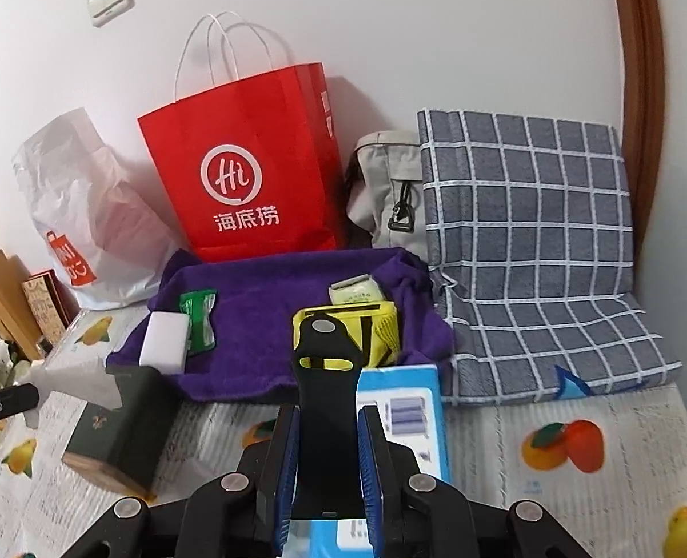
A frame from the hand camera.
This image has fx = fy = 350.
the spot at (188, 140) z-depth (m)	0.395
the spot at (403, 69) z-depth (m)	0.432
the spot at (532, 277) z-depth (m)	0.357
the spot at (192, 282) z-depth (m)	0.483
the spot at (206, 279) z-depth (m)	0.482
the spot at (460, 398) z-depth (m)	0.271
